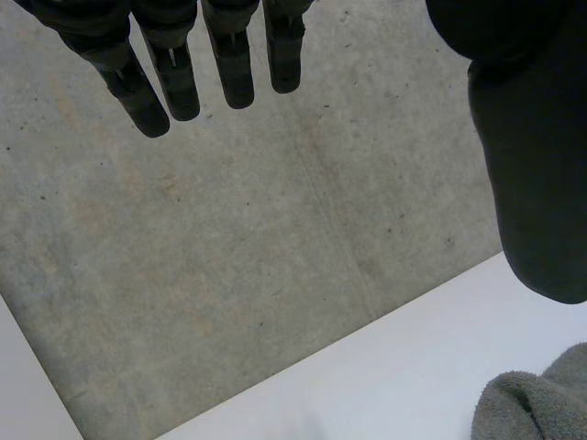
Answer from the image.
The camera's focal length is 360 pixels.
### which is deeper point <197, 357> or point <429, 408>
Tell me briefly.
Probably point <197, 357>.

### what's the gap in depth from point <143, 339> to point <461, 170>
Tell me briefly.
Something like 0.107 metres.

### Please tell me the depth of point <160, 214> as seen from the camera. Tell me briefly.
Close to 0.637 metres.

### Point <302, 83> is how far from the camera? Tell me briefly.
Roughly 0.674 metres from the viewpoint.

